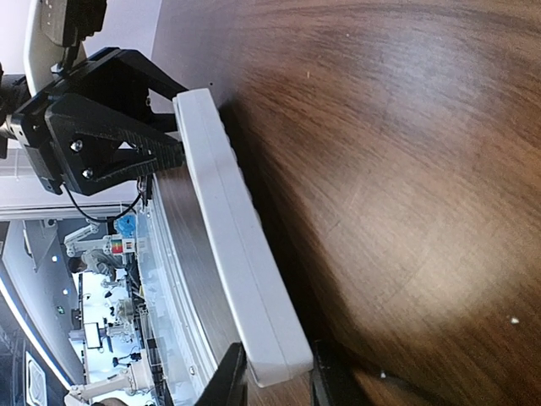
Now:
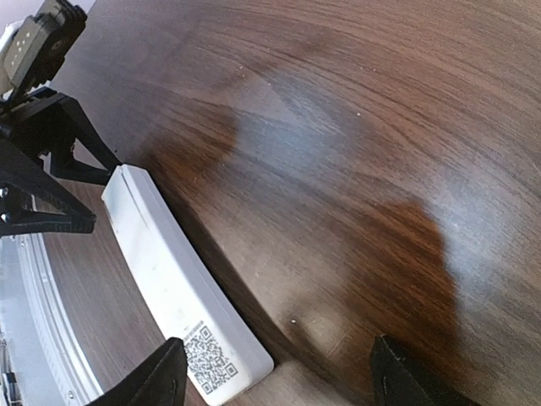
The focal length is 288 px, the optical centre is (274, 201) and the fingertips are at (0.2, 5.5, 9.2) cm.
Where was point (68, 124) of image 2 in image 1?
[134, 75]
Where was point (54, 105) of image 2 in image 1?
[111, 60]
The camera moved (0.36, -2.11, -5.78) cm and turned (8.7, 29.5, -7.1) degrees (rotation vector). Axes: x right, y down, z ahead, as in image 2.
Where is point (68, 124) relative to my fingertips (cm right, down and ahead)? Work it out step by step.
Match in image 1: (134, 75)
Lens distortion: too large to triangulate
Estimated depth: about 16.6 cm
Right of the camera: about -14.9 cm
Down from the camera: about -5.6 cm
Offset = (right, down, depth) - fingertips = (-14.9, -5.6, 16.6) - (0.2, 5.5, 9.2) = (-15.1, -11.1, 7.4) cm
If I closed now, would that point be between the fingertips? no
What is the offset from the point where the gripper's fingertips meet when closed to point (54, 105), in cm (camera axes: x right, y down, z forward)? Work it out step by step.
Match in image 1: (111, 60)
Lens distortion: too large to triangulate
Estimated depth: about 15.5 cm
Right of the camera: about -15.8 cm
Down from the camera: about -6.9 cm
Offset = (right, down, depth) - fingertips = (-15.8, -6.9, 15.5) - (0.2, 5.5, 9.2) = (-16.0, -12.4, 6.3) cm
If I closed now, would that point be between the fingertips? no
